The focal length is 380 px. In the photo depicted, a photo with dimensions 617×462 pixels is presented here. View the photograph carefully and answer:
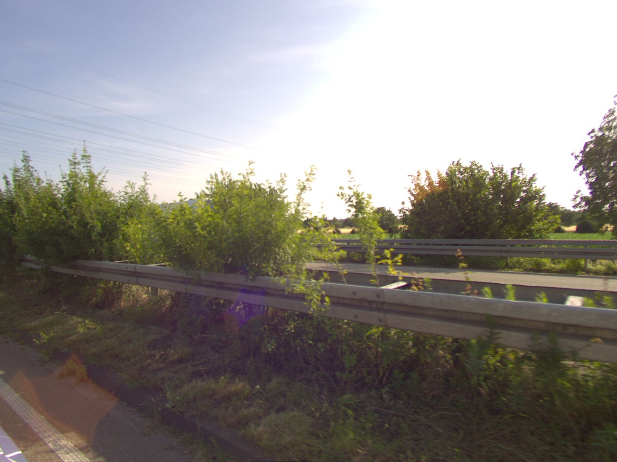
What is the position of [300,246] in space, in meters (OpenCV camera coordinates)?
(-0.38, 0.71, 17.61)

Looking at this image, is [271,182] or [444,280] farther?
[271,182]

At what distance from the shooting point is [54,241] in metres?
6.54

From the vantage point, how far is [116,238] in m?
5.92

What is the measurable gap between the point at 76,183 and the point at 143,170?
47.6 inches

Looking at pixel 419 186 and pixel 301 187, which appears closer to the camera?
pixel 301 187

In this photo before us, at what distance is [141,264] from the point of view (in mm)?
6749

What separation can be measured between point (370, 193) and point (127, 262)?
4.83 metres

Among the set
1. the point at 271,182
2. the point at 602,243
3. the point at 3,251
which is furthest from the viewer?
the point at 602,243

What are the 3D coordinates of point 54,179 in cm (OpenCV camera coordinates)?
(-441, -88, 646)

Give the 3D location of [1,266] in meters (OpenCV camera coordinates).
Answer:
(-8.76, 1.00, 10.54)

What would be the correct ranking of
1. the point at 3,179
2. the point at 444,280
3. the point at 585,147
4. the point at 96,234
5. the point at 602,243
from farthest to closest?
the point at 585,147 > the point at 602,243 > the point at 3,179 > the point at 96,234 > the point at 444,280

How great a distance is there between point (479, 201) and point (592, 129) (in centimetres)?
2319

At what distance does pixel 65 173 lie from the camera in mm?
6978

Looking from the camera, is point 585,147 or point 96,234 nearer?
point 96,234

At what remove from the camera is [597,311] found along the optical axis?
2222 mm

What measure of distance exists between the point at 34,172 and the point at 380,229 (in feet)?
35.5

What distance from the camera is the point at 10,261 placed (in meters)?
9.11

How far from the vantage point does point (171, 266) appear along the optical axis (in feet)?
20.1

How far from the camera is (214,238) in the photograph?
408 centimetres

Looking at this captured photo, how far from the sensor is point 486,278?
128 inches

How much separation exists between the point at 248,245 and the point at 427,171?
1325cm

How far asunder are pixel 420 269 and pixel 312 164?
5.17ft
